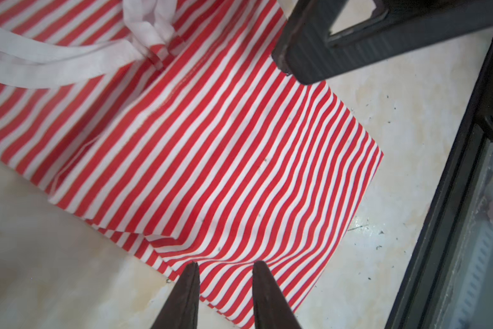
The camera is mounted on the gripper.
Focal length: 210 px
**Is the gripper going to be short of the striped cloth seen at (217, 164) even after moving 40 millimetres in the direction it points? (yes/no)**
Yes.

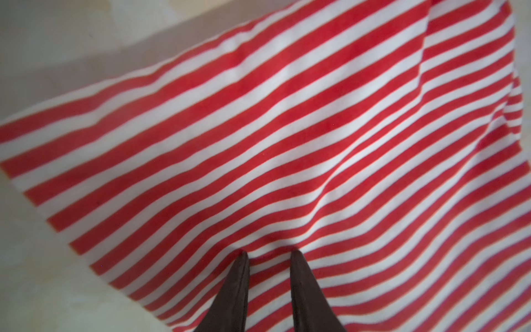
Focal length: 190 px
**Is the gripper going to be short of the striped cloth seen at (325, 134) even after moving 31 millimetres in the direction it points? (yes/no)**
No.

